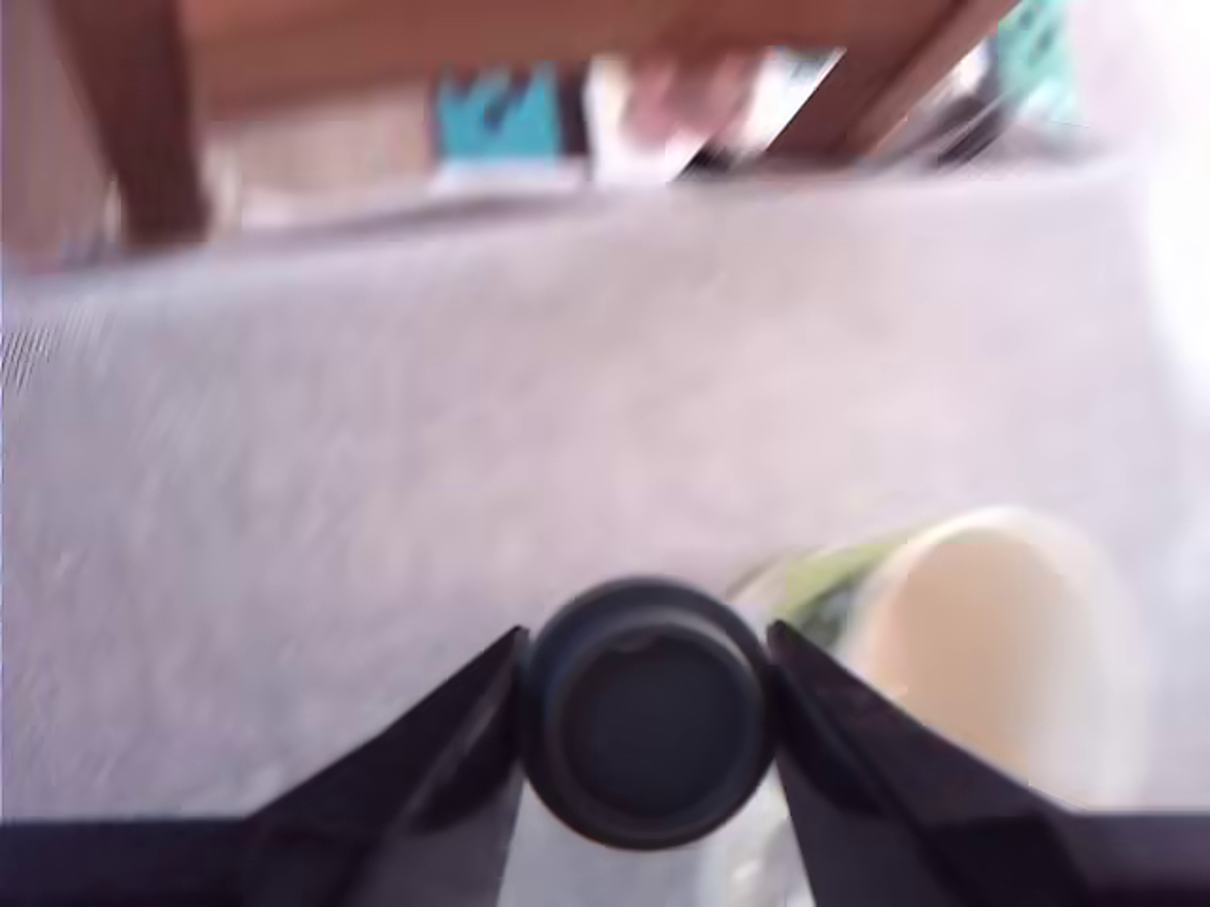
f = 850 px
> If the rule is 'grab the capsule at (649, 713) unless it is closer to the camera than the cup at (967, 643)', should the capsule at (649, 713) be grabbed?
No
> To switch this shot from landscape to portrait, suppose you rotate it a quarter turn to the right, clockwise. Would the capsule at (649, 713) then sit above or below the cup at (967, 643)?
Above
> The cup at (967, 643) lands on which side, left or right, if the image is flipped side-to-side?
Left
